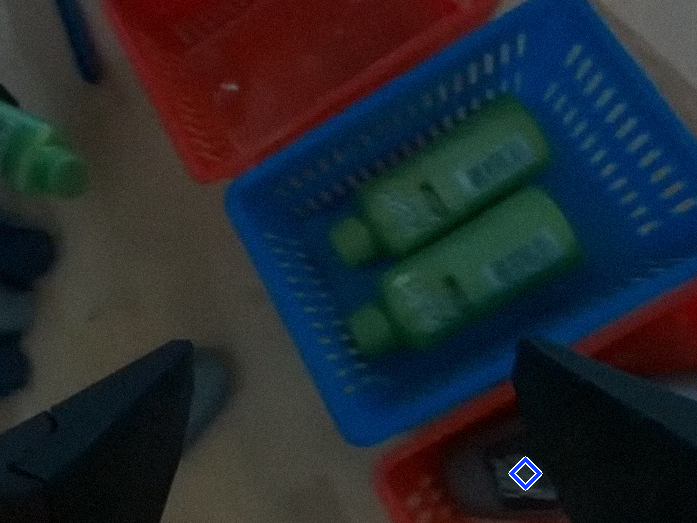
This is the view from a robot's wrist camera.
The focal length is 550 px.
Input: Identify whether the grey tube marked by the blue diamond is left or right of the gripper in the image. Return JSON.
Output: {"result": "right"}
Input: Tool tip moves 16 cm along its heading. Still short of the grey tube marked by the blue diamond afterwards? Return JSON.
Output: {"result": false}
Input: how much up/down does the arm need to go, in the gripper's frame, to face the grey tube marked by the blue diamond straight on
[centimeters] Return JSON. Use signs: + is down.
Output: {"down_cm": 8.3}
